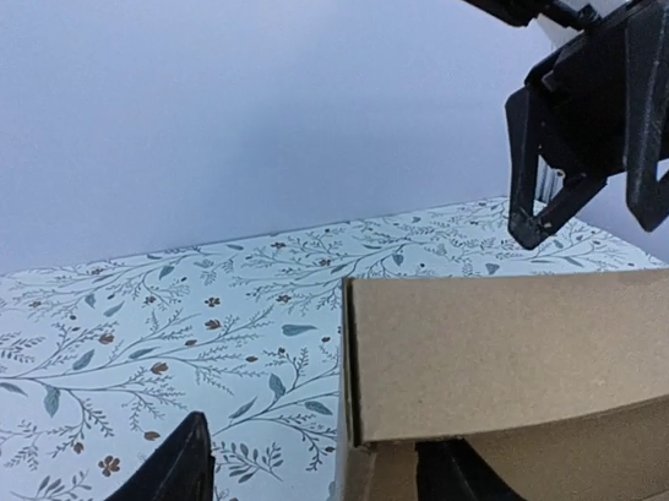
wrist-cam gripper alignment to the box at (x=571, y=379): Right by 2.3 in and up by 0.8 in
